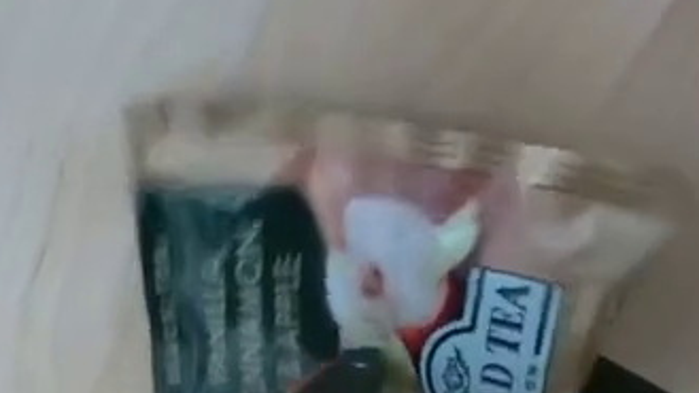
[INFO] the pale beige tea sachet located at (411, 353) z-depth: 8.2 centimetres.
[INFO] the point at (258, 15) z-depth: 8.6 centimetres.
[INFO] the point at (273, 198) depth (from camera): 8.3 centimetres.
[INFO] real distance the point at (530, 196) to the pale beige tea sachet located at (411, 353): 2.4 centimetres.
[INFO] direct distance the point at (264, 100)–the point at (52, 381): 5.7 centimetres.
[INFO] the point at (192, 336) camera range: 9.2 centimetres.
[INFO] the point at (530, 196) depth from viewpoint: 7.4 centimetres.
